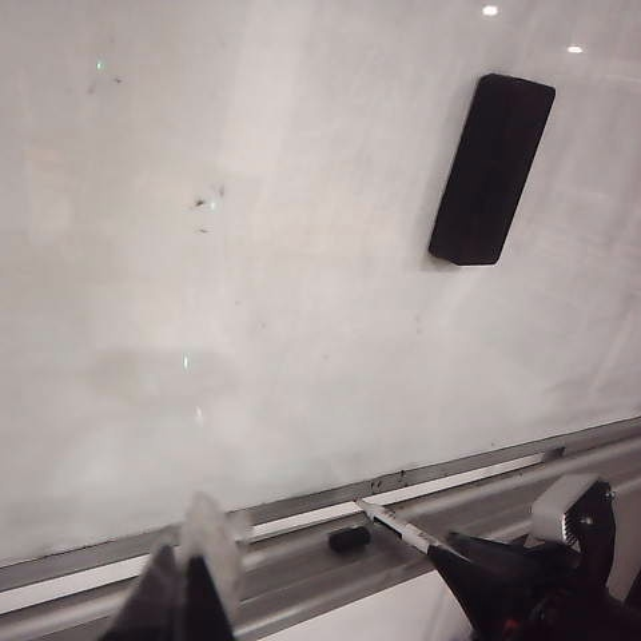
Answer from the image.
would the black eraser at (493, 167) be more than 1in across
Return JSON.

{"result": true}

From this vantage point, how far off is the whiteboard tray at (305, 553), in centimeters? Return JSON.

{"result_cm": 47.9}

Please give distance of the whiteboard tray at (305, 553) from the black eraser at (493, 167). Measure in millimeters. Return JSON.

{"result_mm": 317}

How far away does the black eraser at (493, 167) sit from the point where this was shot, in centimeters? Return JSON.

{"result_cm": 40.5}

